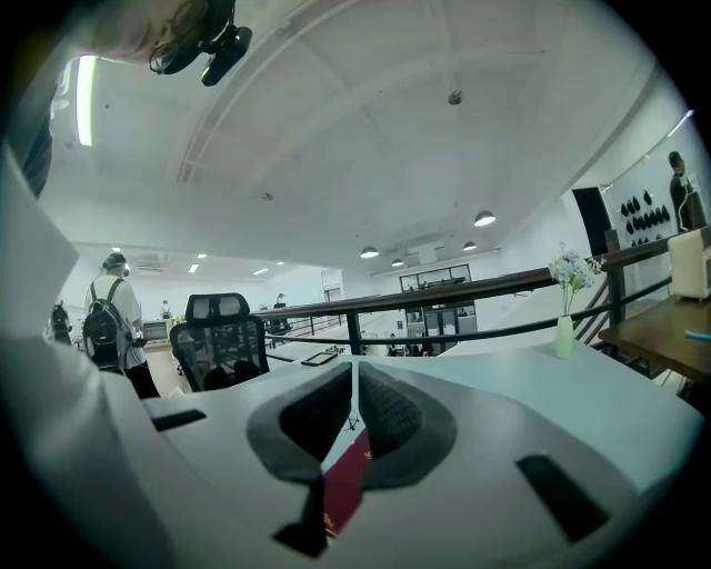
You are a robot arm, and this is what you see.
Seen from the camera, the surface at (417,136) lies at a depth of 216.4cm.
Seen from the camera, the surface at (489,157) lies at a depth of 233.4cm.
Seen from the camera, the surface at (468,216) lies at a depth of 442.5cm.
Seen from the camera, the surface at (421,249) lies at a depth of 563.3cm.
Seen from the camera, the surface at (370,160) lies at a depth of 265.7cm.
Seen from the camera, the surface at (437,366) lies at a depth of 51.0cm.
